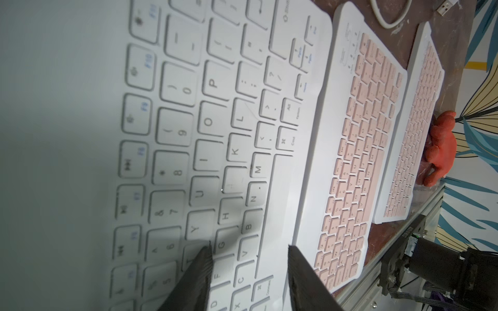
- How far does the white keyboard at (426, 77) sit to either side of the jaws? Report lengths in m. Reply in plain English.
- I need to move sideways to line up with the white keyboard at (426, 77), and the move is 0.224 meters to the right.
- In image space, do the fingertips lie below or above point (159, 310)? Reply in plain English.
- In the photo, the fingertips are above point (159, 310).
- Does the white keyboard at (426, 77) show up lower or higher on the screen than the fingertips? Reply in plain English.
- The white keyboard at (426, 77) is higher in the image.
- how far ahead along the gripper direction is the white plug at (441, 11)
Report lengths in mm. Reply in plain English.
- The approach depth from the fingertips to the white plug at (441, 11) is about 198 millimeters.
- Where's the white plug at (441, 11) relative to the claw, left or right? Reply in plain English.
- Compared with the jaws, the white plug at (441, 11) is off to the right.
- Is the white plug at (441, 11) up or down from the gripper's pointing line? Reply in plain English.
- In the gripper frame, pointing straight at the white plug at (441, 11) requires the gripper to move up.
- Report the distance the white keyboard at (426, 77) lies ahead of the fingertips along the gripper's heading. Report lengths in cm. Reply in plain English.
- Along the gripper's pointing direction, the white keyboard at (426, 77) lies ahead of the fingertips by 17.4 centimeters.
